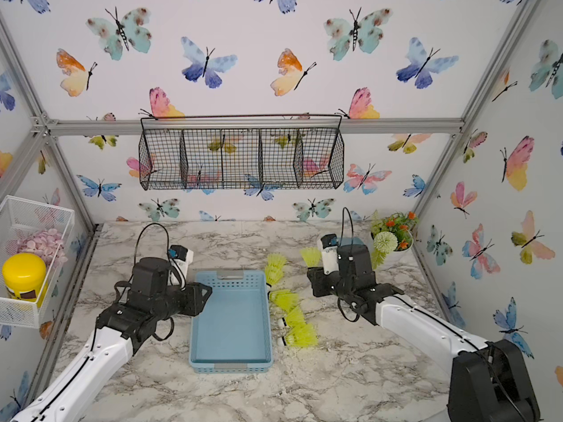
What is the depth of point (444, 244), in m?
1.092
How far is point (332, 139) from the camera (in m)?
0.962
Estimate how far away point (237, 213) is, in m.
1.236
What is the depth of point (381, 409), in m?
0.836
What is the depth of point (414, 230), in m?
1.248
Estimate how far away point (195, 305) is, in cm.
69.5
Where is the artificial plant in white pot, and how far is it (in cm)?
(392, 233), 99.8 cm
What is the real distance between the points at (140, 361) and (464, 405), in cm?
73.4
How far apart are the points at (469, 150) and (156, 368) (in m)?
1.075
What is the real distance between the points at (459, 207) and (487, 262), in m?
0.199
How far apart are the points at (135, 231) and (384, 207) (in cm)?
90.3
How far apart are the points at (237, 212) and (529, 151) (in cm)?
81.0
